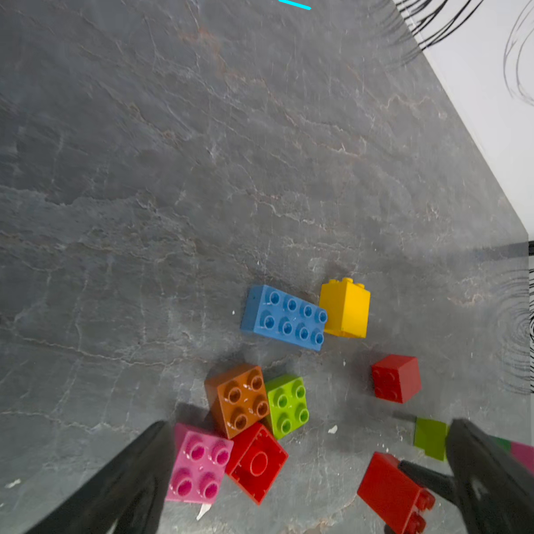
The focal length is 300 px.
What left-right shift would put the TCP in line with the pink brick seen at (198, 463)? 0.061 m to the left.
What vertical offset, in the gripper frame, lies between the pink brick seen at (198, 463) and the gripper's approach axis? 0.076 m down.
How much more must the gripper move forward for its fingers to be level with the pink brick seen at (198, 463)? 0.040 m.
